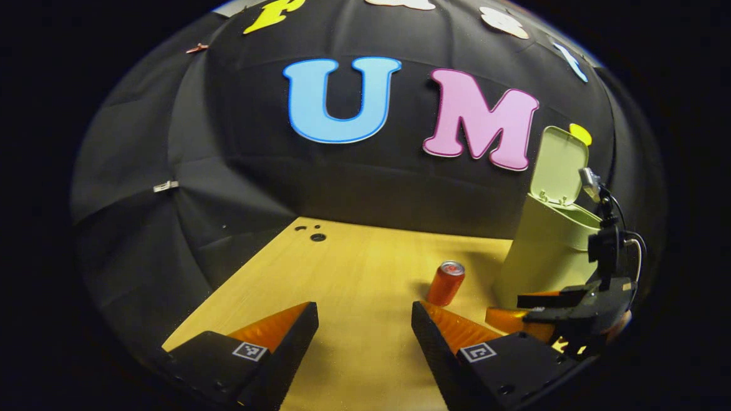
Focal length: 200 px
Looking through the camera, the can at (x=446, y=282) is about 35.2 cm away.
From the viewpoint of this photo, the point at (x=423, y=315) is 12.3 cm away.
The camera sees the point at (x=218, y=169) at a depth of 60.1 cm.
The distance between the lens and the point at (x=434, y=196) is 61.8 cm.
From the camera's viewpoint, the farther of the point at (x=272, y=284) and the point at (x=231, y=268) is the point at (x=231, y=268).
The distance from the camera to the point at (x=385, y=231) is 73.6 cm.
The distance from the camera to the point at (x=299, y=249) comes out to 57.9 cm.
